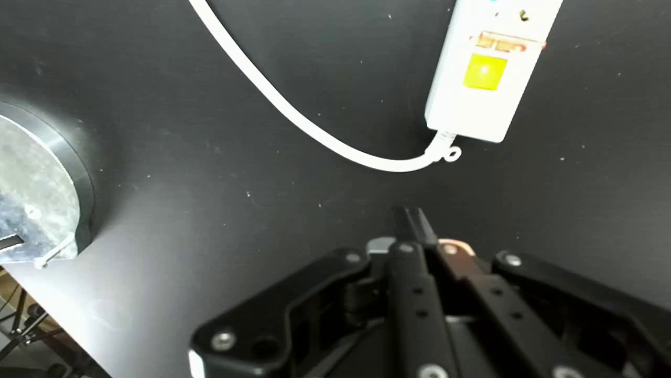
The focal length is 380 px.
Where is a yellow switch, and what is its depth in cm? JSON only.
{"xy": [485, 70], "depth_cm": 22.6}
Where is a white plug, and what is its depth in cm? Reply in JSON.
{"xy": [499, 28], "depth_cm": 22.0}
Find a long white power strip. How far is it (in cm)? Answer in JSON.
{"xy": [443, 93], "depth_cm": 23.8}
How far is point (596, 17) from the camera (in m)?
0.234
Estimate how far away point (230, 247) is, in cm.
38.0
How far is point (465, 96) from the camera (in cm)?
23.4
